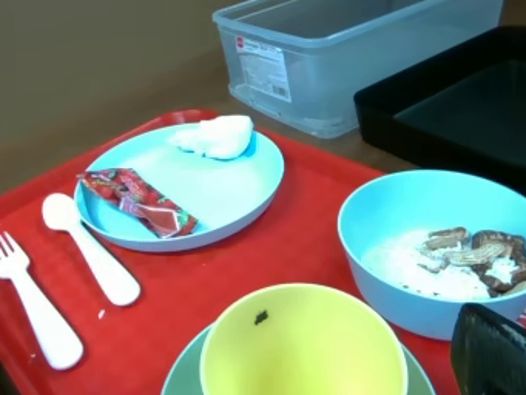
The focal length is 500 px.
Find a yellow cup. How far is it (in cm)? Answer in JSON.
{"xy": [303, 369], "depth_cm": 22.8}
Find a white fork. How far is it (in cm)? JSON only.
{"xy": [60, 343], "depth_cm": 31.5}
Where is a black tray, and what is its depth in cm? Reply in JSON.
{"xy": [509, 110], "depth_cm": 48.5}
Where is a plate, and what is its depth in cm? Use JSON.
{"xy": [224, 190], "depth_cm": 43.9}
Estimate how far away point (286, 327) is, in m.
0.22
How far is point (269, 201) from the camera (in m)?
0.40
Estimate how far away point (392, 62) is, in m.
0.50
